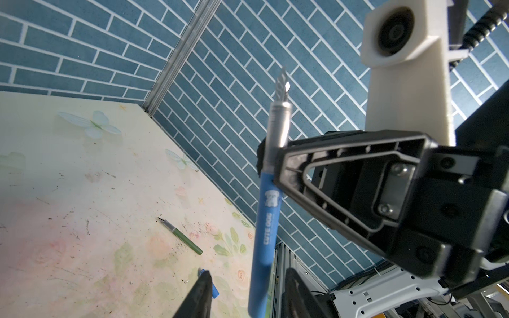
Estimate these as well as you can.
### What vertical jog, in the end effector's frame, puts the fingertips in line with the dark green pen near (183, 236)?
Down: 20.8 centimetres.

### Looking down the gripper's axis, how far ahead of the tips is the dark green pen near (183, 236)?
23.9 centimetres.

